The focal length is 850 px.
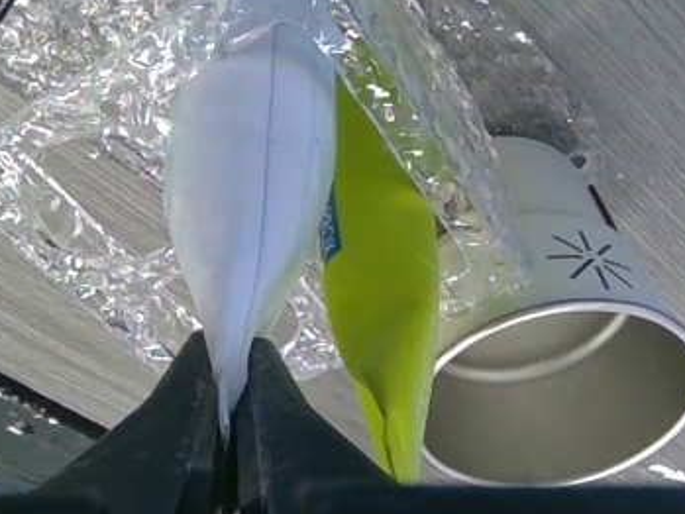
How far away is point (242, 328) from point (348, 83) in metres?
0.067

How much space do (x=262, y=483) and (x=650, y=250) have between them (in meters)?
0.270

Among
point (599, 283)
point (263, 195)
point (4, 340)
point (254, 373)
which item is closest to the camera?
point (254, 373)

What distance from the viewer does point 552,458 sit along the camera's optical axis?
0.867 ft

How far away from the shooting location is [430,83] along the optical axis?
197mm

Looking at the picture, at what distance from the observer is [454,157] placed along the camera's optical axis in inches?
7.36

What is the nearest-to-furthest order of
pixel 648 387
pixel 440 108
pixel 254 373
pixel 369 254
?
1. pixel 254 373
2. pixel 369 254
3. pixel 440 108
4. pixel 648 387

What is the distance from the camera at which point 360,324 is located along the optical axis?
0.160m

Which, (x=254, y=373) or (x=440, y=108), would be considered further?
(x=440, y=108)

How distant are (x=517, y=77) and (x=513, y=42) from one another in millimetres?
12

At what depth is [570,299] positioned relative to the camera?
0.686ft

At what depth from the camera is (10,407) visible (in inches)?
13.75

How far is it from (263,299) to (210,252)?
0.037 ft

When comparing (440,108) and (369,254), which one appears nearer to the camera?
(369,254)

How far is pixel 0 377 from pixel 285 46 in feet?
0.801

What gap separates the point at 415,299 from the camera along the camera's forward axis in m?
0.164

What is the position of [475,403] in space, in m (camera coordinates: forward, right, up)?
(0.274, 0.041, -0.046)

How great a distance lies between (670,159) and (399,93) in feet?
0.497

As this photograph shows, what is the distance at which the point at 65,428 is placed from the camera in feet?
1.187

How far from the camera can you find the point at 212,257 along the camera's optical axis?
13.0 cm

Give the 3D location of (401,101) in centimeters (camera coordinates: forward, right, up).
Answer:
(17.7, 1.2, 3.2)

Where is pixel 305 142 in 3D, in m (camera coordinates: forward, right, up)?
(0.146, -0.007, 0.020)

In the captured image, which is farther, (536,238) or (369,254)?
(536,238)
